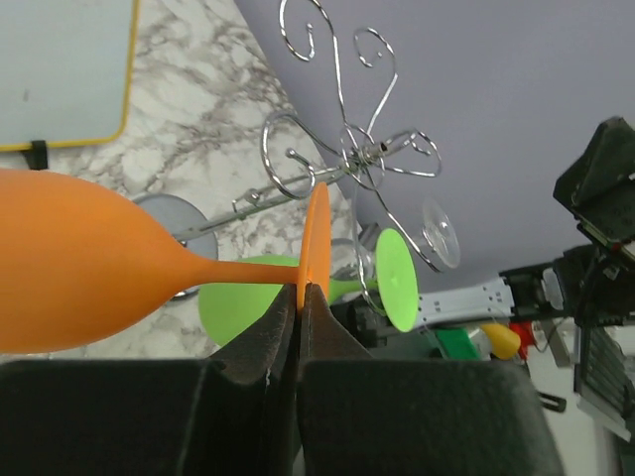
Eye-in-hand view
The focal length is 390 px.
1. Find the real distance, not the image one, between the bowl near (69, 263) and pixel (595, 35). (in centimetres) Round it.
72cm
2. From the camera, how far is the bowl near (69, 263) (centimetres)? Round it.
14cm
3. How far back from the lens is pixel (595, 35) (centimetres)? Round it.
56cm
